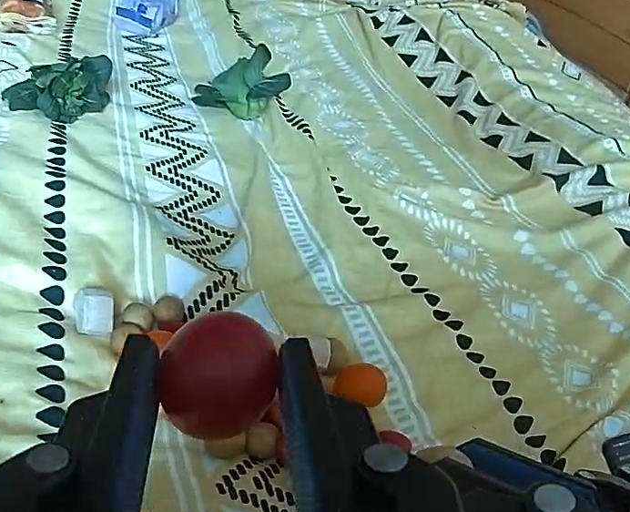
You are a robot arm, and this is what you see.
Input: Which lies at the greater depth: the spot at pixel x=371, y=196 or the spot at pixel x=614, y=357?
Output: The spot at pixel x=371, y=196.
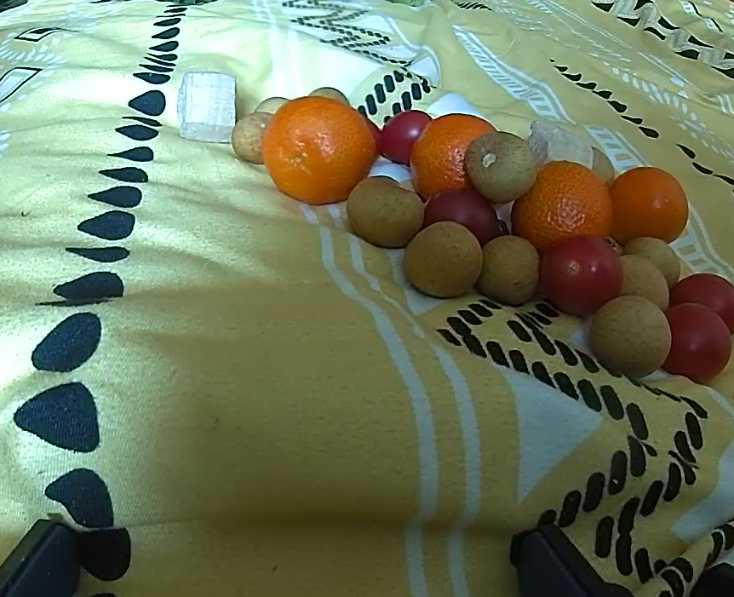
Input: Which lies at the greater depth: the spot at pixel x=327, y=398 or the spot at pixel x=218, y=152?
Output: The spot at pixel x=218, y=152.
